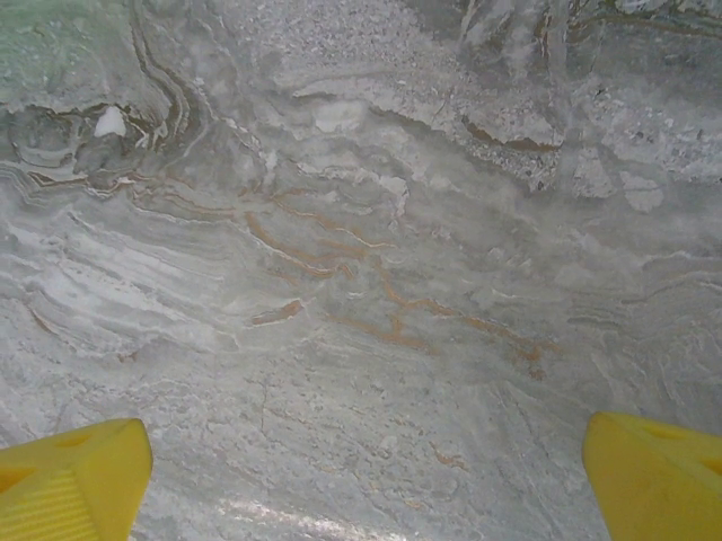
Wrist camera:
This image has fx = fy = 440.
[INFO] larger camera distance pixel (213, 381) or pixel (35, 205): Pixel (35, 205).
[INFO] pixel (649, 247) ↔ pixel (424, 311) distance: 8.2cm.
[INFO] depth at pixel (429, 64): 18.9cm.
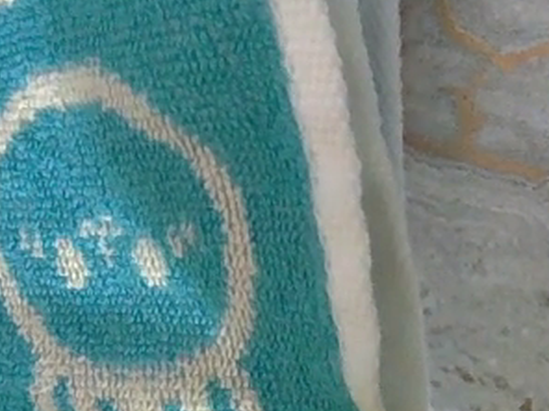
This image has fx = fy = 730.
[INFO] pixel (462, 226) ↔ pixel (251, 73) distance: 3.7cm.
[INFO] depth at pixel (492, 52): 9.7cm.
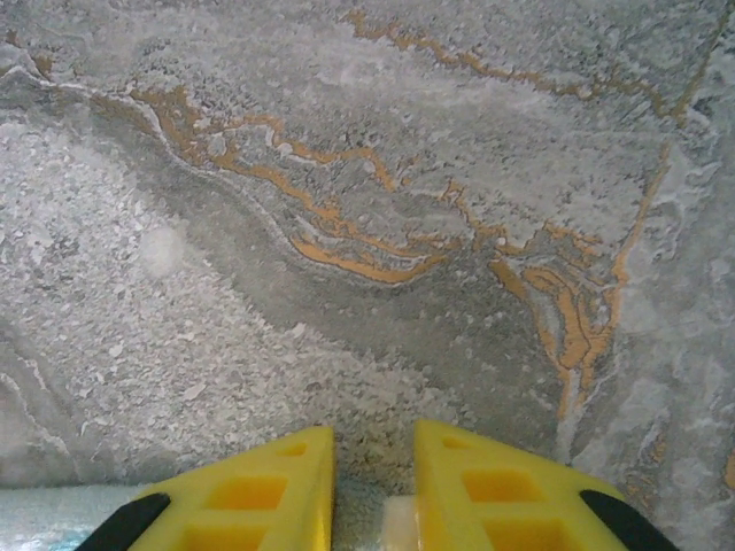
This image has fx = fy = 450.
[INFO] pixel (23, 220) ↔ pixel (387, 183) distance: 9.5cm.
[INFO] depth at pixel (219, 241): 10.5cm.
